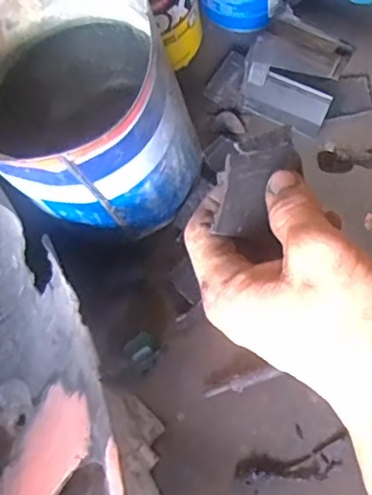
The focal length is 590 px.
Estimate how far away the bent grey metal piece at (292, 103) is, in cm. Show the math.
Endpoints: (242, 83), (325, 117)
True span ~ 8.6 cm
Apparent span = sqrt((325 - 242)**2 + (117 - 83)**2) = 90 px
Depth = focal length * true span / apparent span = 590 * 8.6 / 90 = 56.4 cm
